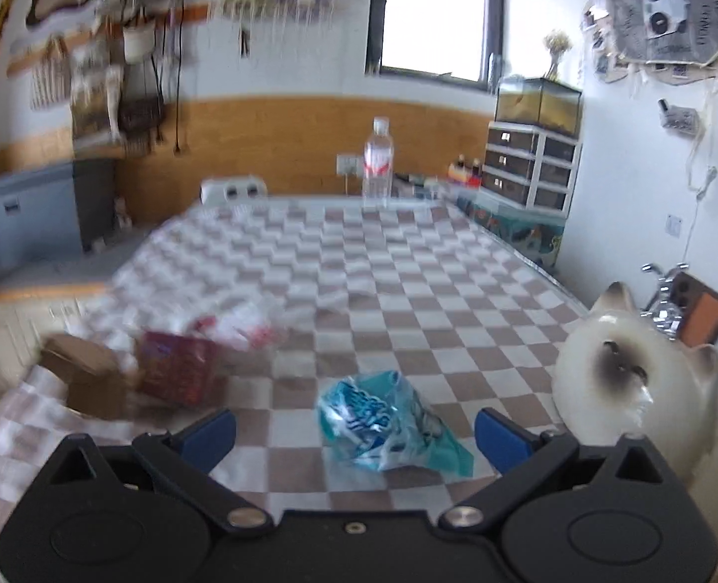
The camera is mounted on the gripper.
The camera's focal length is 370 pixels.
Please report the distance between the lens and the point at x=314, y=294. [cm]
The camera is 45.4 cm from the point at x=314, y=294.

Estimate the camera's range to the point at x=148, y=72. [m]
Estimated at 1.183 m.

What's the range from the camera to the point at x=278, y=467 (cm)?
21.9 cm, roughly.

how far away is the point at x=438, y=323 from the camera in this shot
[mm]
About 411 mm.

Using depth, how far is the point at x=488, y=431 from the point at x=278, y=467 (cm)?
Straight line: 15.6 cm.

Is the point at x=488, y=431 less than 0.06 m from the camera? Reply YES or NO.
NO

